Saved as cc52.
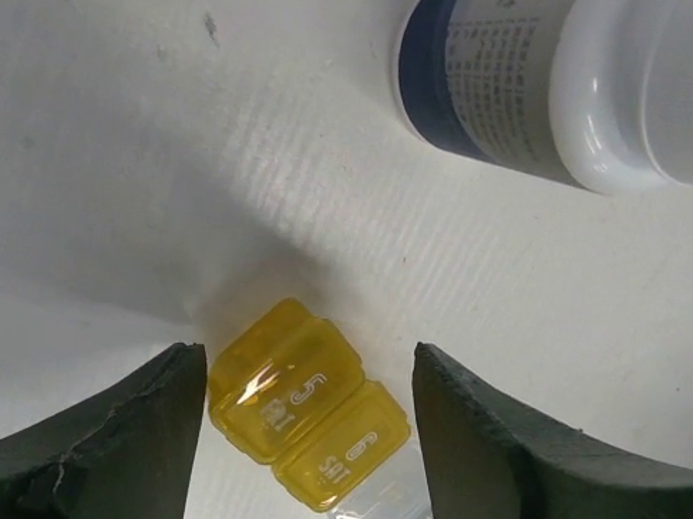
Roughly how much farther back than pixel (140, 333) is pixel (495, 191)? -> 3.8 centimeters
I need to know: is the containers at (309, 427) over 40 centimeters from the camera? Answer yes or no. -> no
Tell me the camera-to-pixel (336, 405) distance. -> 15.5 centimeters
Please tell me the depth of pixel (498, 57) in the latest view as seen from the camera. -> 11.8 centimeters
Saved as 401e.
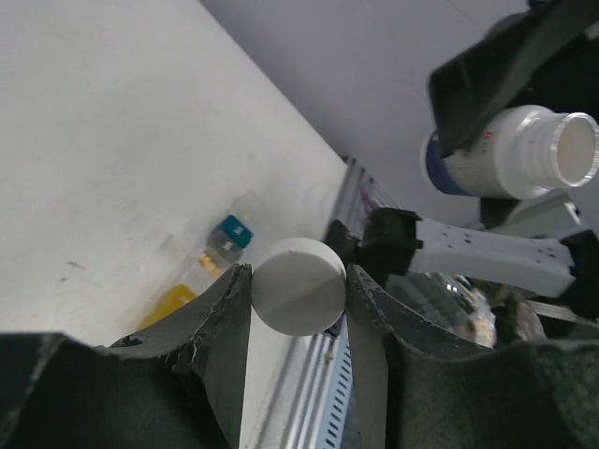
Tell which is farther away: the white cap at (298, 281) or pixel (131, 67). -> pixel (131, 67)
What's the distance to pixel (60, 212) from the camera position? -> 32.7 centimeters
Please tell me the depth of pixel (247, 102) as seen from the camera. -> 59.1 centimeters
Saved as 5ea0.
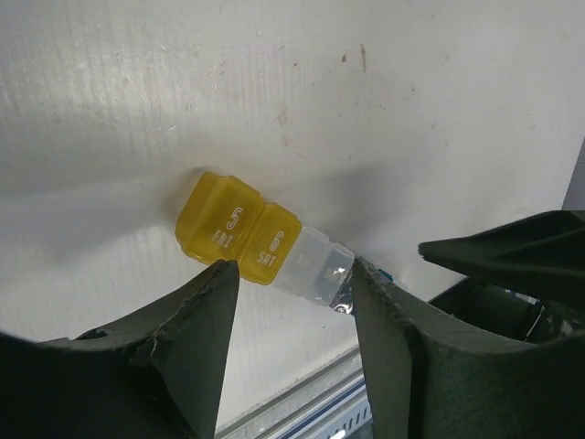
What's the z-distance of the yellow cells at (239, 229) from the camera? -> 17.1 centimeters
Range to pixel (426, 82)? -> 25.9 centimeters
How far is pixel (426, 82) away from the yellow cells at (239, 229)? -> 18.3 centimeters
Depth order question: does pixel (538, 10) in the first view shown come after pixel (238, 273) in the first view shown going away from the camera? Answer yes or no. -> no
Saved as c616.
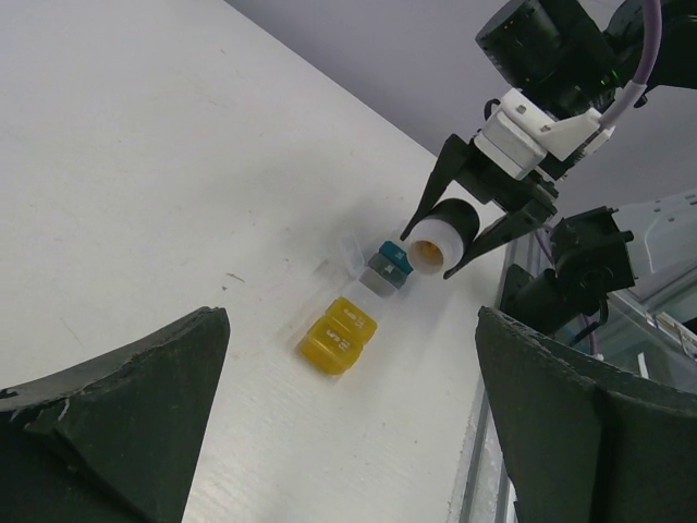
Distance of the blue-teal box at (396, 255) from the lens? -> 43.4 centimeters
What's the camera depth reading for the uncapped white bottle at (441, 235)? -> 36.2 centimeters
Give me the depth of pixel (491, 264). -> 56.9 centimeters
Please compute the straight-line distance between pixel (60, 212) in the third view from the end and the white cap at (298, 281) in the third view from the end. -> 28.5 centimeters
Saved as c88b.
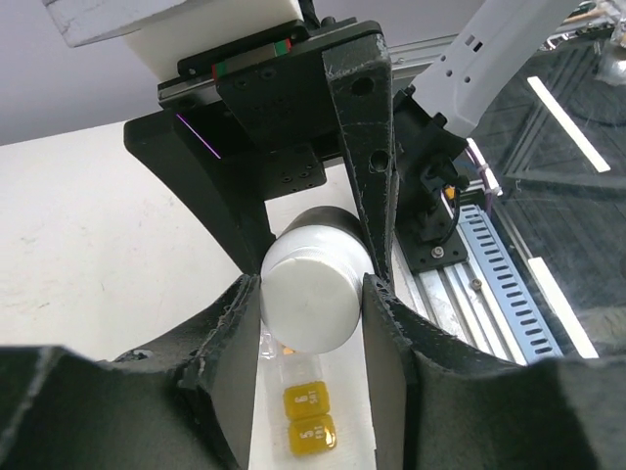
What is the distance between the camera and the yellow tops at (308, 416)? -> 34.7 centimeters
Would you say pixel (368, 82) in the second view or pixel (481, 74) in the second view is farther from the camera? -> pixel (368, 82) in the second view
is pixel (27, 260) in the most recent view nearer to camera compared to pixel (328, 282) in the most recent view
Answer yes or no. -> no
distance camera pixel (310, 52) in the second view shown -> 65.8 centimeters
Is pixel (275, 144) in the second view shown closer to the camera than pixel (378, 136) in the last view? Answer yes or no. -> no
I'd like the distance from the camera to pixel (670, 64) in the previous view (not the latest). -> 30.0 centimeters
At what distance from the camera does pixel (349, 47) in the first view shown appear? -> 15.0 centimeters
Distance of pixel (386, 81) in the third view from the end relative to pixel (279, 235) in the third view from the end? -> 12.8 centimeters
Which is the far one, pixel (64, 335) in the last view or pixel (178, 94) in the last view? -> pixel (64, 335) in the last view
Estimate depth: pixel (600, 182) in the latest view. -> 48.7 centimeters
